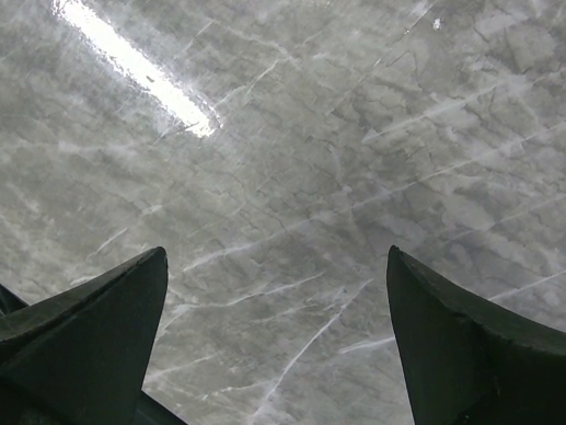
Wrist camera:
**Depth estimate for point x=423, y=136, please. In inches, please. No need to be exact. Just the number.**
8

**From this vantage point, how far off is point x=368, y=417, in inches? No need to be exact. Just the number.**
10

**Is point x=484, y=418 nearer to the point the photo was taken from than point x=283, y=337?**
Yep

